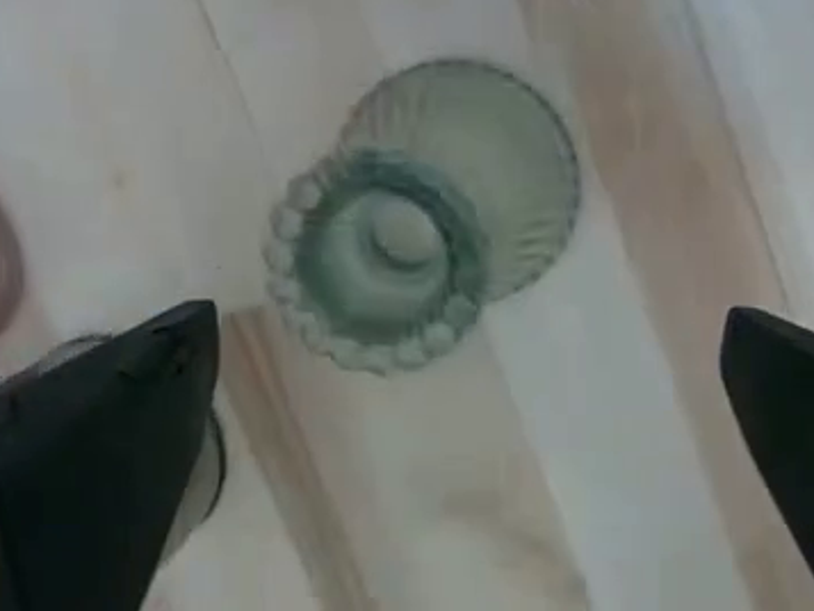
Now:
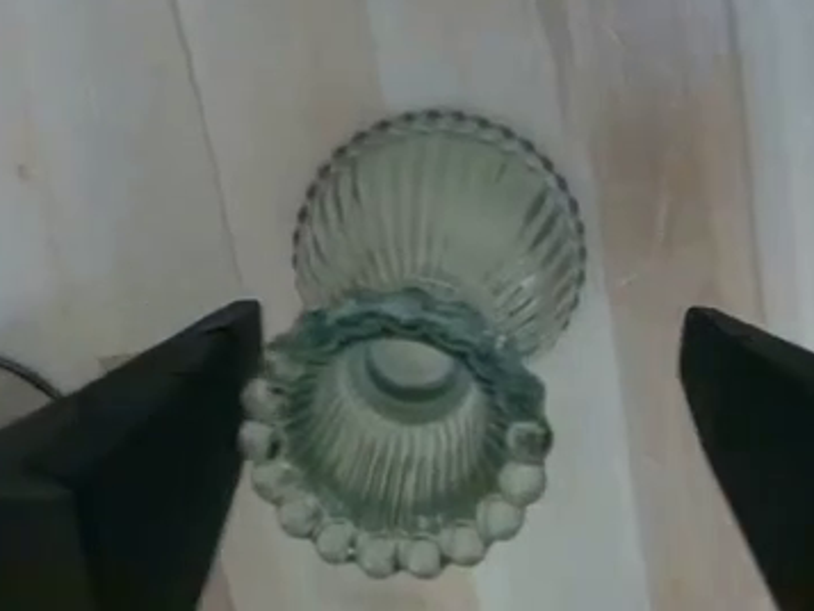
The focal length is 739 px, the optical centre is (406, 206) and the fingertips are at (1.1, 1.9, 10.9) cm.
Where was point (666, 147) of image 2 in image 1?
[628, 55]
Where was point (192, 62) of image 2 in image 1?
[231, 65]
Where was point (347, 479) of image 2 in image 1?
[357, 314]
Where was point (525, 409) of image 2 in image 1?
[473, 257]
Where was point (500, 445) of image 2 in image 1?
[451, 286]
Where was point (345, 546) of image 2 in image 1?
[358, 358]
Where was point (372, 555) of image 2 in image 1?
[379, 361]
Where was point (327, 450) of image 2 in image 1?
[338, 295]
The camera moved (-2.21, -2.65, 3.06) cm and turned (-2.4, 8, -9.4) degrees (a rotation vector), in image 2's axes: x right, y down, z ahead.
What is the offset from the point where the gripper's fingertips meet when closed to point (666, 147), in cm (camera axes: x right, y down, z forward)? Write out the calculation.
Same point in image 1: (628, 55)
Lens distortion: small
Corrected for the turn = (628, 55) rotated by (2.4, -8, 9.4) degrees = (544, 57)
Parallax in x = 544 - 666 = -122 px
Pixels from centre = 544 - 406 = 138 px
Depth = (focal length · move right - pixels from centre · move ahead) / parallax = (739 · (-2.21) - 138 · 3.06) / (-122) = (-1633.19 - 422.28) / (-122) = -2055.47 / (-122) = 16.8 cm
Right of the camera = (x - centre x) · depth / focal length = (666 - 406) · 16.8 / 739 = 5.9 cm
Down from the camera = (y - centre y) · depth / focal length = (147 - 206) · 16.8 / 739 = -1.3 cm
Offset = (right, down, depth) - fingertips = (5.9, -1.3, 16.8) - (1.1, 1.9, 10.9) = (4.8, -3.2, 5.9) cm
Between the fingers? no
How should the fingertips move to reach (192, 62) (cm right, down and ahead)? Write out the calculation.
Same point in image 1: (231, 65)
Lens distortion: small
Corrected for the turn = (231, 65) rotated by (2.4, -8, 9.4) degrees = (146, -11)
Parallax in y = -11 - 62 = -73 px
Pixels from centre = -11 - 206 = -217 px
Depth = (focal length · move down - pixels from centre · move ahead) / parallax = (739 · (-2.65) - (-217) · 3.06) / (-73) = (-1958.35 - (-664.02)) / (-73) = -1294.33 / (-73) = 17.7 cm
Right of the camera = (x - centre x) · depth / focal length = (192 - 406) · 17.7 / 739 = -5.1 cm
Down from the camera = (y - centre y) · depth / focal length = (62 - 206) · 17.7 / 739 = -3.4 cm
Offset = (right, down, depth) - fingertips = (-5.1, -3.4, 17.7) - (1.1, 1.9, 10.9) = (-6.2, -5.3, 6.8) cm
Between the fingers? no
